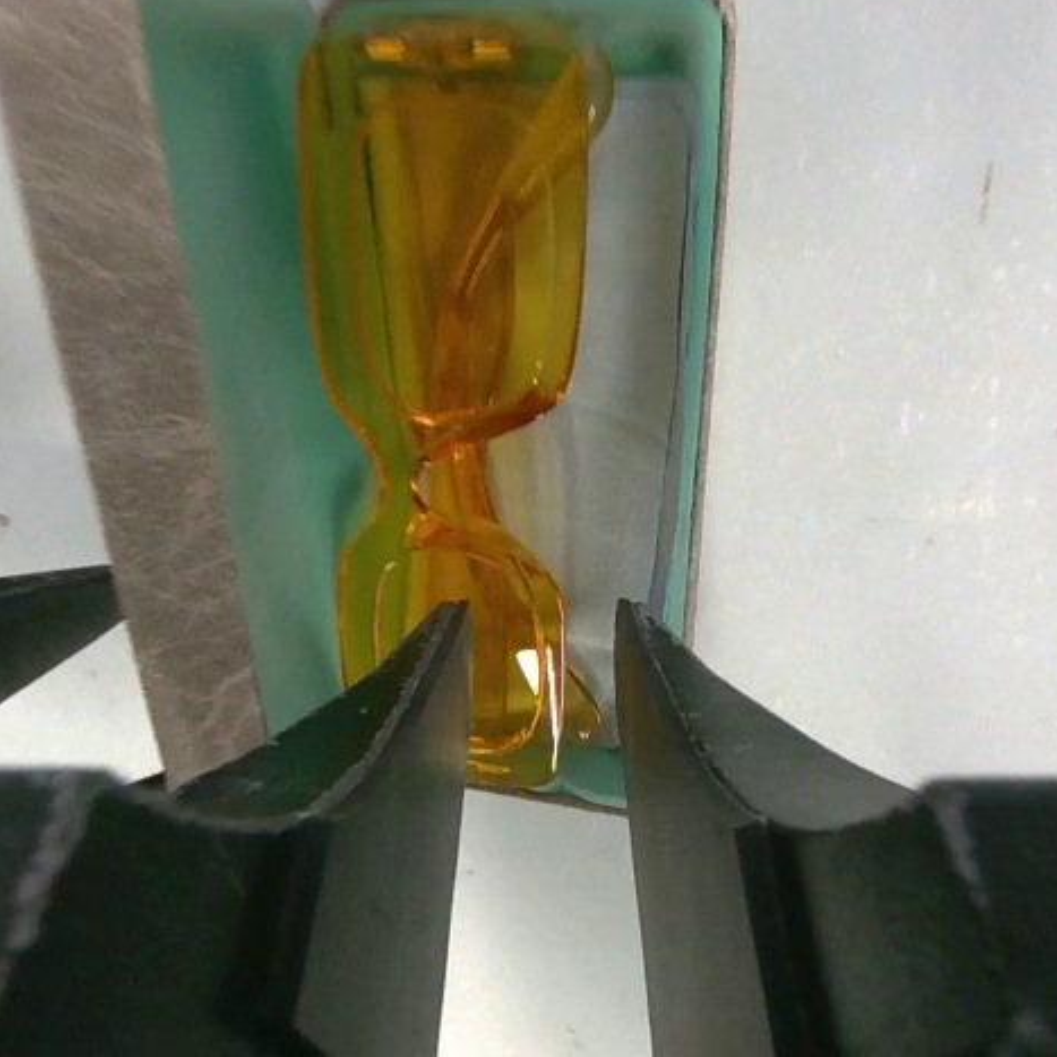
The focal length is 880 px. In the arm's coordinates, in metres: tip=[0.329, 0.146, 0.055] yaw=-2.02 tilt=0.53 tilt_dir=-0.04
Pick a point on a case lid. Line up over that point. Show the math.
Case lid: pixel (109, 401)
Where the gripper would land: (585, 510)
Error right in the picture ≈ -0.034 m
Error up in the picture ≈ 0.049 m
Picture right, in the arm's axes = (cos(yaw), sin(yaw)) = (cos(-2.02), sin(-2.02)) = (-0.434, -0.901)
Picture up, in the arm's axes = (-sin(yaw), cos(yaw)) = (0.901, -0.434)
Move = error right × picture right + error up × picture up = -0.034 × (-0.434, -0.901) + 0.049 × (0.901, -0.434) = (0.059, 0.009) m
Target = tip + move = (0.329, 0.146) + (0.059, 0.009) = (0.388, 0.155) m
Length of the move = √(0.059² + 0.009²) = 0.060 m
Already lined up (within 0.02 m)? 0.060 ≥ 0.02, so no
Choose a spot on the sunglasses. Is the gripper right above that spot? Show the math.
Sunglasses: pixel (449, 356)
Where the gripper would land: (585, 510)
Error right in the picture ≈ -0.022 m
Error up in the picture ≈ 0.037 m
Picture right, in the arm's axes = (cos(yaw), sin(yaw)) = (cos(-2.02), sin(-2.02)) = (-0.434, -0.901)
Picture up, in the arm's axes = (-sin(yaw), cos(yaw)) = (0.901, -0.434)
Move = error right × picture right + error up × picture up = -0.022 × (-0.434, -0.901) + 0.037 × (0.901, -0.434) = (0.043, 0.004) m
Target = tip + move = (0.329, 0.146) + (0.043, 0.004) = (0.372, 0.150) m
Length of the move = √(0.043² + 0.004²) = 0.043 m
Lined up (within 0.02 m)? 0.043 ≥ 0.02, so no
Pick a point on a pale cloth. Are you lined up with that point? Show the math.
Pale cloth: pixel (634, 424)
Where the gripper would land: (585, 510)
Error right in the picture ≈ 0.011 m
Error up in the picture ≈ 0.022 m
Picture right, in the arm's axes = (cos(yaw), sin(yaw)) = (cos(-2.02), sin(-2.02)) = (-0.434, -0.901)
Picture up, in the arm's axes = (-sin(yaw), cos(yaw)) = (0.901, -0.434)
Move = error right × picture right + error up × picture up = 0.011 × (-0.434, -0.901) + 0.022 × (0.901, -0.434) = (0.015, -0.019) m
Target = tip + move = (0.329, 0.146) + (0.015, -0.019) = (0.344, 0.127) m
Length of the move = √(0.015² + (-0.019)²) = 0.024 m
Lined up (within 0.02 m)? 0.024 ≥ 0.02, so no
